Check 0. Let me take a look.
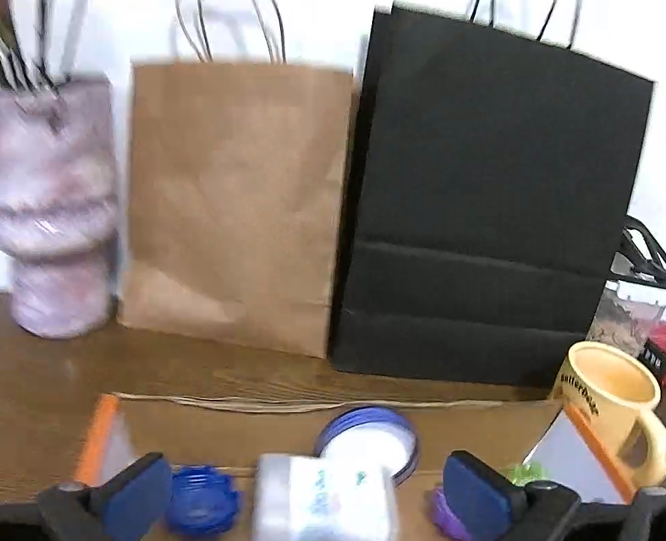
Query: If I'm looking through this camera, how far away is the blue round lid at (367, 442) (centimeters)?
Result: 31.9 centimetres
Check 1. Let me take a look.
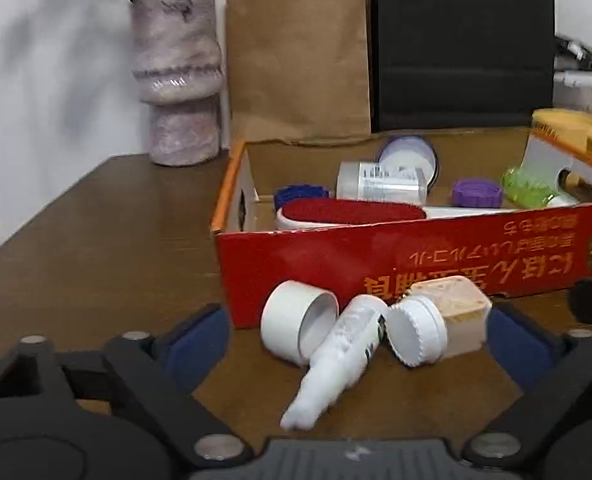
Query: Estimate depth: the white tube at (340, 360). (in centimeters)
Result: 23.8 centimetres
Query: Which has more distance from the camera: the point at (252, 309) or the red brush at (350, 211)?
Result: The red brush at (350, 211)
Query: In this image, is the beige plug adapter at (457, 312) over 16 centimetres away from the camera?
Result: Yes
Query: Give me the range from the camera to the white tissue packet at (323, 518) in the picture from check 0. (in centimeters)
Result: 26.1 centimetres
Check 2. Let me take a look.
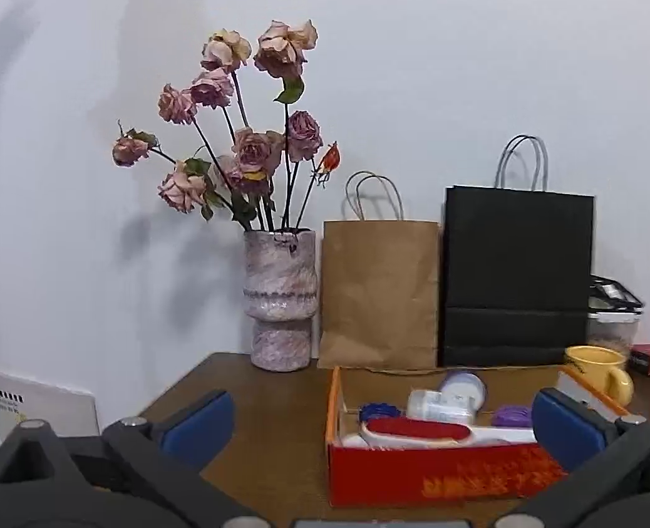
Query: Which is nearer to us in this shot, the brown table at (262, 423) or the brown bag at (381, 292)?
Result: The brown table
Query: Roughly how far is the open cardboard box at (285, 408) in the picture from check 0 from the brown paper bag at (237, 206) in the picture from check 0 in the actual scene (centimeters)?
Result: 20.4 centimetres
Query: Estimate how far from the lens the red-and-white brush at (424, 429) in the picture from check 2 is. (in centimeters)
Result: 50.7 centimetres
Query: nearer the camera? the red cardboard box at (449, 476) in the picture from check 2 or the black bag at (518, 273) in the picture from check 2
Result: The red cardboard box
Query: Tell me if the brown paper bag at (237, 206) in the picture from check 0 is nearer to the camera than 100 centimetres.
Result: Yes
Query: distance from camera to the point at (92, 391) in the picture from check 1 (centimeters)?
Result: 9.3 centimetres
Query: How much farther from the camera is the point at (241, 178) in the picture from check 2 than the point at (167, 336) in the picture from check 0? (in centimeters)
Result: 19.0 centimetres
